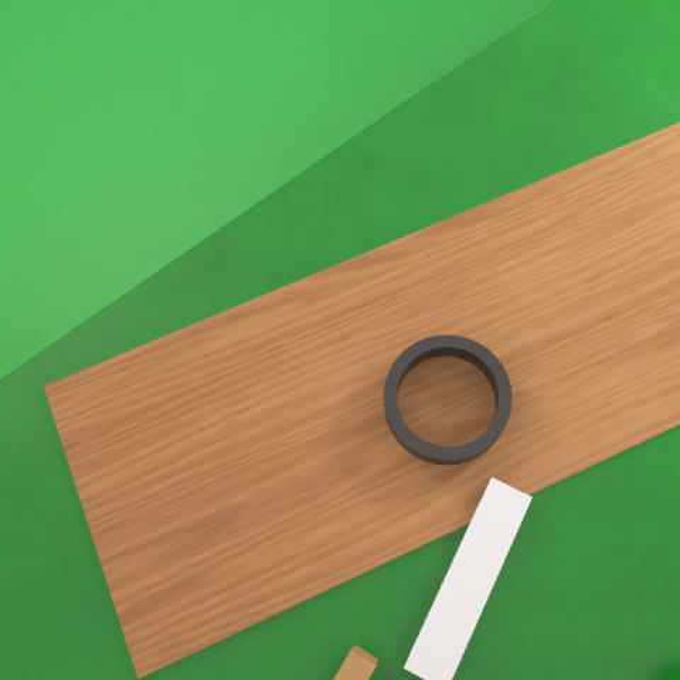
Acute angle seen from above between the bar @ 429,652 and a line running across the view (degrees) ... 62
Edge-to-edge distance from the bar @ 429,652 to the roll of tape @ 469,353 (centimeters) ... 2
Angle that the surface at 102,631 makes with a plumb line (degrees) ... 90
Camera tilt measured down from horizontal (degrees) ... 71
